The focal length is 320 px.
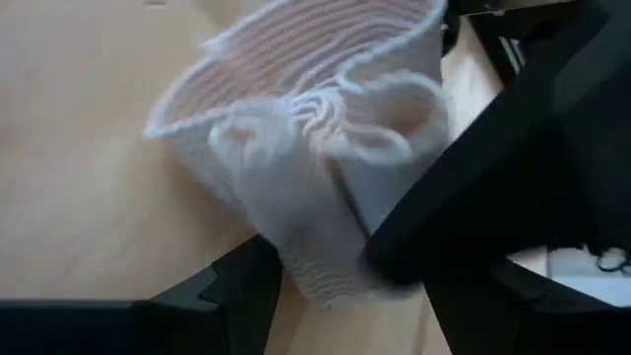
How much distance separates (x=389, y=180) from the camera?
0.243 feet

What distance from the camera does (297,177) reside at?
7.5 cm

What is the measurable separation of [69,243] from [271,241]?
0.051m

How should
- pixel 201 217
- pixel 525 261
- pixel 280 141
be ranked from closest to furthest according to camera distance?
pixel 280 141
pixel 201 217
pixel 525 261

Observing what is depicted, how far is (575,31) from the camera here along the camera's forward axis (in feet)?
0.148

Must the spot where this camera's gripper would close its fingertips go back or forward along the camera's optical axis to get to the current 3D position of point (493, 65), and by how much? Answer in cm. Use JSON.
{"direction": "forward", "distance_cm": 30.1}

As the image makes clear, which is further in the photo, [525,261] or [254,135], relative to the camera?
[525,261]

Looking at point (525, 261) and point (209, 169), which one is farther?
point (525, 261)

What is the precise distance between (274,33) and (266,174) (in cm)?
4.2

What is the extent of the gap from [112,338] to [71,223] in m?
0.061

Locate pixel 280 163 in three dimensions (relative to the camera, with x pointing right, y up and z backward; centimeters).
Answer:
(-0.8, 0.4, -7.3)

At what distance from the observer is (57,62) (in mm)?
86

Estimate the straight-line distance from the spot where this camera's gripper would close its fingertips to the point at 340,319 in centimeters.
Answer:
5.0

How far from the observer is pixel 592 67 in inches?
1.61

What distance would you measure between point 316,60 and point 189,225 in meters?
0.064

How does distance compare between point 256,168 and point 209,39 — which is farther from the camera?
point 209,39

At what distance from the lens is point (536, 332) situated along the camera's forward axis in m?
0.054

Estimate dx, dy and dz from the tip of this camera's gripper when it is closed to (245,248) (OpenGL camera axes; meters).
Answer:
(-0.029, 0.002, 0.028)

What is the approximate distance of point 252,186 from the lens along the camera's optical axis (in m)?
0.077

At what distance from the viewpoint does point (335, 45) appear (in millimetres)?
86

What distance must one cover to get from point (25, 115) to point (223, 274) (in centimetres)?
6.5

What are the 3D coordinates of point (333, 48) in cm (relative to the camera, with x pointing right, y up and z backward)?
(0.4, 3.6, -8.6)

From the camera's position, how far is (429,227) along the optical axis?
0.052 metres

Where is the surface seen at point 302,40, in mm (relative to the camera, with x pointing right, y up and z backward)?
(-4, 38, -87)

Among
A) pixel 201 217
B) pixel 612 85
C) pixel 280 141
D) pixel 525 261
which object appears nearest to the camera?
pixel 612 85

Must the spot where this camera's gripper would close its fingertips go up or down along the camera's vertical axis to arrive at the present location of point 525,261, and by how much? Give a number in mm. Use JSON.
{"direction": "down", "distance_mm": 65}

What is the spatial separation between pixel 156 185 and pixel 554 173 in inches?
3.86
